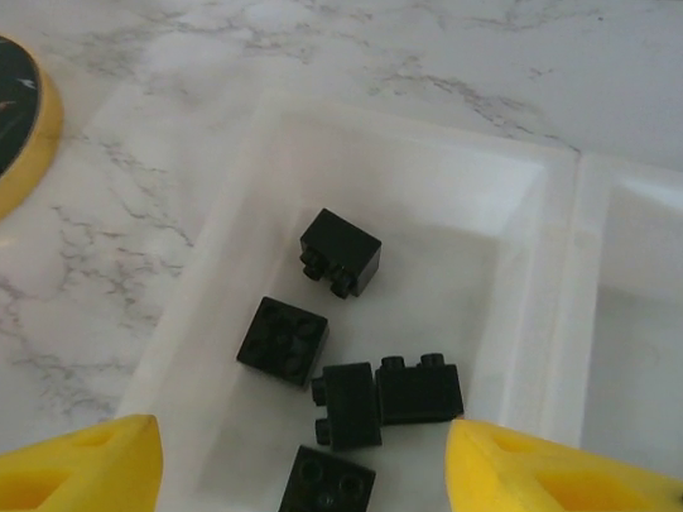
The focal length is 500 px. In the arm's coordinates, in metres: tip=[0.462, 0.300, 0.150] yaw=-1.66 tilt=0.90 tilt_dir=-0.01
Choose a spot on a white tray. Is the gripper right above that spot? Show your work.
White tray: pixel (469, 210)
Going straight down, the gripper lands at: (334, 472)
Offset right in the image ≈ 0.061 m
Offset up in the image ≈ 0.103 m
Image right, in the arm's axes = (cos(yaw), sin(yaw)) = (cos(-1.66), sin(-1.66)) = (-0.089, -0.996)
Image up, in the arm's axes = (-sin(yaw), cos(yaw)) = (0.996, -0.089)
Move = offset right × image right + offset up × image up = 0.061 × (-0.089, -0.996) + 0.103 × (0.996, -0.089) = (0.097, -0.070) m
New position = tip + move = (0.462, 0.300) + (0.097, -0.070) = (0.559, 0.230) m
Distance to move = √(0.097² + (-0.070)²) = 0.120 m
Lined up (within 0.02 m)? 0.120 ≥ 0.02, so no
